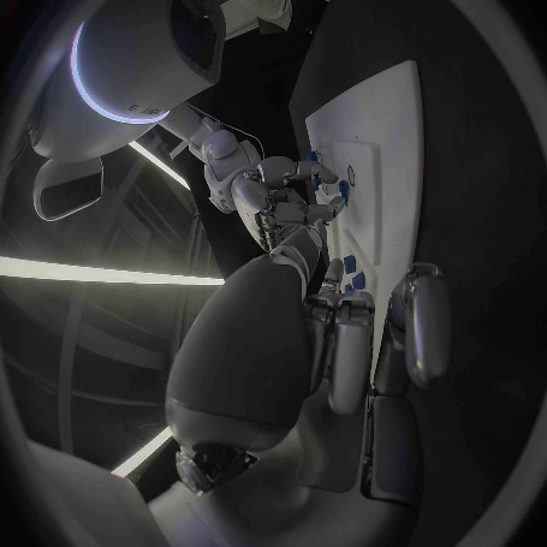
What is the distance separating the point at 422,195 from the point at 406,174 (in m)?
0.014

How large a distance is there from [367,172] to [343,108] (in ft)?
0.237

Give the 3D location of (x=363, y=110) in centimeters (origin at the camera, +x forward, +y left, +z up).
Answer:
(9.5, -7.1, 10.6)

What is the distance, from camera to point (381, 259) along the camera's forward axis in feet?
0.441

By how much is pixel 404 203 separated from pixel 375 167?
3.4 cm

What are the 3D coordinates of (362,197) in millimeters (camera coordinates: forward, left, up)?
(138, -85, 59)

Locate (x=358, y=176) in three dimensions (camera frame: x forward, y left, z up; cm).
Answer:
(13.2, -8.0, 7.4)

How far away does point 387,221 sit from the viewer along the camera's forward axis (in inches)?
4.36

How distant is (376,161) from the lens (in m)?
0.098

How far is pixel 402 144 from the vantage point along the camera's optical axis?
6.8cm

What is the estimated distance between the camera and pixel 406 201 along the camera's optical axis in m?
0.080

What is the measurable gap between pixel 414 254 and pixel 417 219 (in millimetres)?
23

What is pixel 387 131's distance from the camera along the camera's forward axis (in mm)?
77

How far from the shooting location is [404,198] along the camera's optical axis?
8.2 cm

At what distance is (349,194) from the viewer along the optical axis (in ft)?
0.582

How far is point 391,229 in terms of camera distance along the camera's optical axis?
107 millimetres
